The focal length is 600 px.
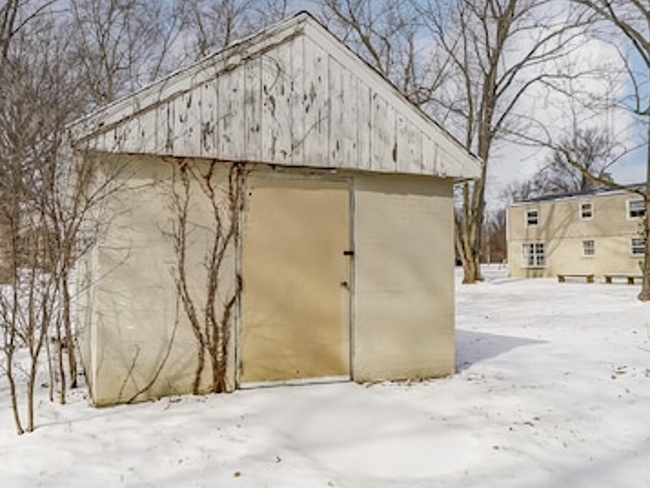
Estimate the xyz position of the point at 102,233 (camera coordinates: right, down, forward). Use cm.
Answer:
(-219, -10, 570)

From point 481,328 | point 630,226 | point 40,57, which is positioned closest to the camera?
point 40,57

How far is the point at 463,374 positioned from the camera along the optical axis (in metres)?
7.75

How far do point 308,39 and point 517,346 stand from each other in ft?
18.9

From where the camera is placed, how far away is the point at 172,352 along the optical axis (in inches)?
240

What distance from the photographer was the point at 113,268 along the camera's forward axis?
575cm

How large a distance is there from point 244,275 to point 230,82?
6.83ft

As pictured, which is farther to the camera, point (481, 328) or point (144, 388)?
point (481, 328)

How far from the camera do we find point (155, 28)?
80.2 ft

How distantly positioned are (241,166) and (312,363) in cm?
233

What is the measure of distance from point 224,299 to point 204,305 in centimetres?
22

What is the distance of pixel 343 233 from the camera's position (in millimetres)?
6941

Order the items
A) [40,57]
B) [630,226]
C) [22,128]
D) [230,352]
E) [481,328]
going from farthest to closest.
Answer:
1. [630,226]
2. [481,328]
3. [40,57]
4. [230,352]
5. [22,128]

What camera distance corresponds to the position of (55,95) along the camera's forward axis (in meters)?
6.04

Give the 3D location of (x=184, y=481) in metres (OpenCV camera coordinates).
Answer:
(-1.02, 1.71, 4.37)

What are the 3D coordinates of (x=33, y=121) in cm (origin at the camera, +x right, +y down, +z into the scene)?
(-279, -117, 539)

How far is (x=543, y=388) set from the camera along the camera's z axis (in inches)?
278

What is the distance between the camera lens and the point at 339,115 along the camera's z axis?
6.77 m

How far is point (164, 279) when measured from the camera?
6020mm

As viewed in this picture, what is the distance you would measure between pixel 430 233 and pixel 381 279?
0.90 meters

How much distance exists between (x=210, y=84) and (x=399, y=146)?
2390mm

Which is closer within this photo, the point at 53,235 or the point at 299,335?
the point at 53,235

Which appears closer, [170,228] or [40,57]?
[170,228]
